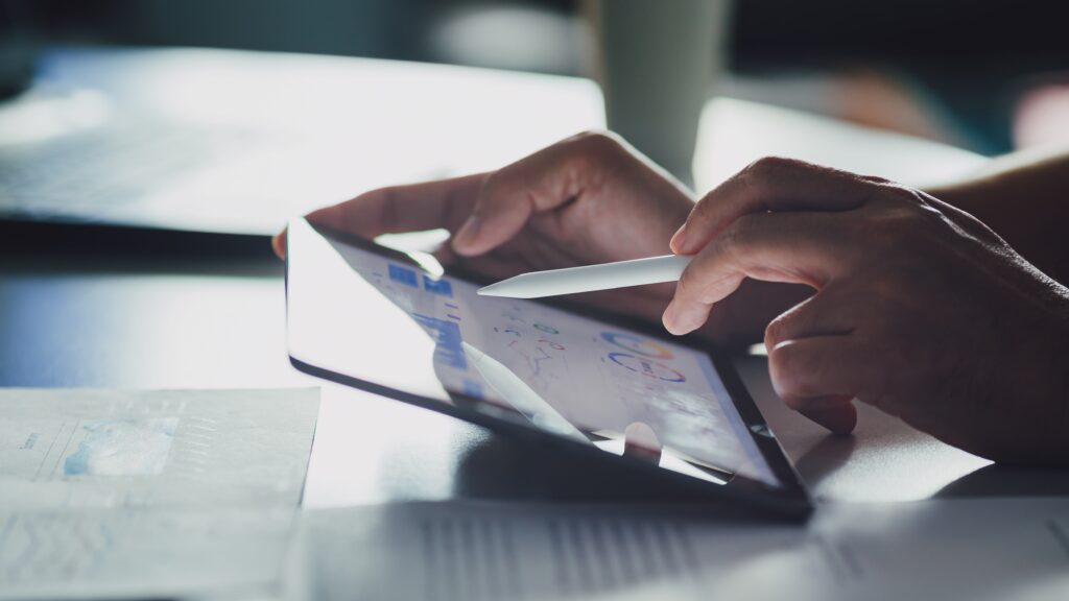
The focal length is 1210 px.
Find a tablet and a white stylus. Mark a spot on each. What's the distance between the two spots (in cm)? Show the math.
Tablet: at (530, 369), depth ≈ 45.8 cm
White stylus: at (590, 278), depth ≈ 47.6 cm
Gap across the image ≈ 4.2 cm
Depth gap = 47.6 - 45.8 = 1.8 cm
Distance = √(gap across the image² + depth gap²) = √(4.2² + 1.8²) = 4.6 cm
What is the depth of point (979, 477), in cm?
44.0
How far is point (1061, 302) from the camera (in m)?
0.445
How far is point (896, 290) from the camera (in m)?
0.432
